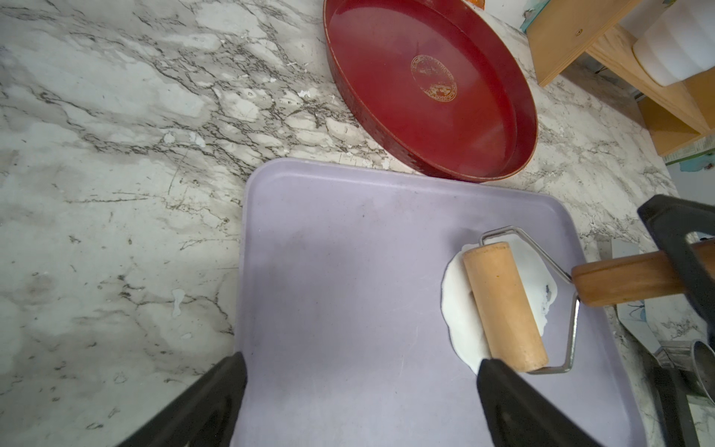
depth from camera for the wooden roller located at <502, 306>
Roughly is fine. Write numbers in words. eight inches
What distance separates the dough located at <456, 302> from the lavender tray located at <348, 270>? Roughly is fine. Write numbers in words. four inches
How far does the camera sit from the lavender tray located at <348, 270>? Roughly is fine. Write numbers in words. eight inches
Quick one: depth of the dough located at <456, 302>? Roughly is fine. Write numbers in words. nine inches
